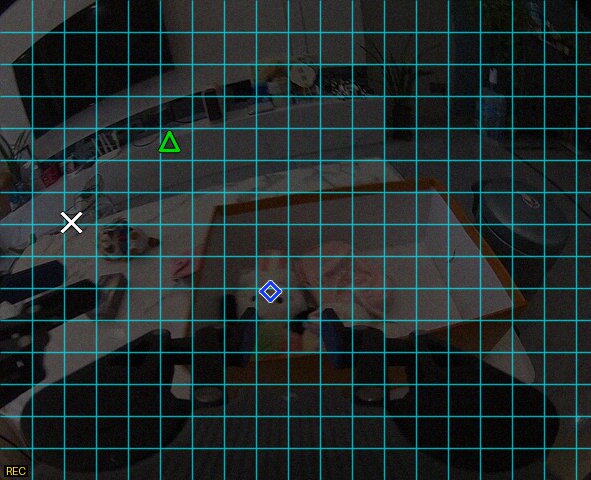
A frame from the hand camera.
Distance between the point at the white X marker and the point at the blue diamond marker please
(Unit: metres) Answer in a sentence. The distance separating the point at the white X marker and the point at the blue diamond marker is roughly 2.024 meters.
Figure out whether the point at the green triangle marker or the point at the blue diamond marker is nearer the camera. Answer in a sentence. Comparing the point at the blue diamond marker and the point at the green triangle marker, the smaller distance from the camera belongs to the point at the blue diamond marker.
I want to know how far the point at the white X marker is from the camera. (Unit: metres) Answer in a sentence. Relative to the camera, the point at the white X marker sits at a depth of 1.534 meters.
